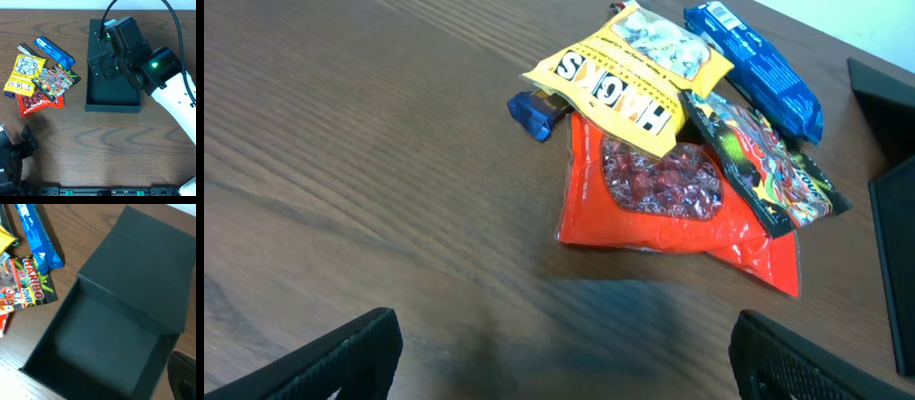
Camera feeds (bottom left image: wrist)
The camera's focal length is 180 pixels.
(1) camera to the open container at pixel (97,351) distance pls
(in m) No need to be exact.
Solution: 0.35
(2) Tell me the sideways distance I'd have to cover to line up with the open container at pixel (97,351). (in m) No need to be exact.
Solution: 0.03 right
